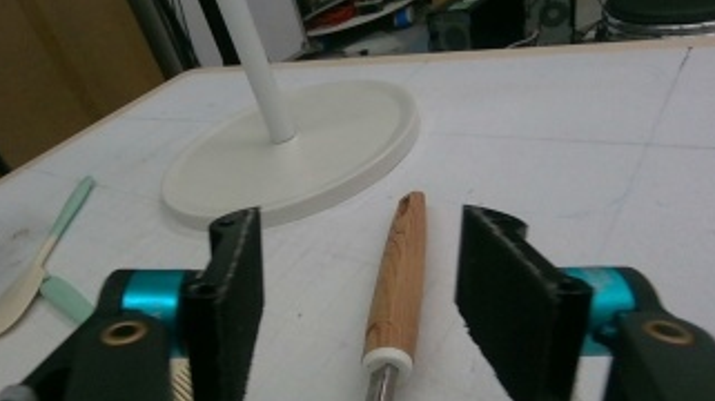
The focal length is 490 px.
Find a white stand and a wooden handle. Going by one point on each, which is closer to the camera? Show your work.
White stand: pixel (283, 165), depth ≈ 34.5 cm
Wooden handle: pixel (399, 288), depth ≈ 20.0 cm
Compare the depths: 20.0 < 34.5
Closer to the camera: wooden handle
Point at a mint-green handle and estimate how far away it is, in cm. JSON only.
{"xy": [76, 199], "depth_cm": 43.2}
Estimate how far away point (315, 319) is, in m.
0.23
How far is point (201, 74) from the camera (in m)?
0.69
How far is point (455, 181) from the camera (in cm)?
28.5
